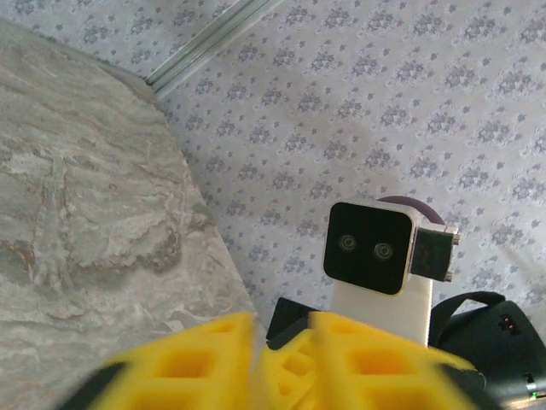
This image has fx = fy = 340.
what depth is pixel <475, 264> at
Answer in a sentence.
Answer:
The depth is 61.6 cm.
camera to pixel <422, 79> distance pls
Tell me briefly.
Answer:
Depth: 62.1 cm.
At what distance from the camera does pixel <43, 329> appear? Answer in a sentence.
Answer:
Pixel <43, 329> sits about 34.1 cm away.
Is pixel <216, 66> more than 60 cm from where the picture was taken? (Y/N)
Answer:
Y
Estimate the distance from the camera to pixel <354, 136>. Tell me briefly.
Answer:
66.3 cm.
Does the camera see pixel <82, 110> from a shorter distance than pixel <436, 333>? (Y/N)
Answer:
N
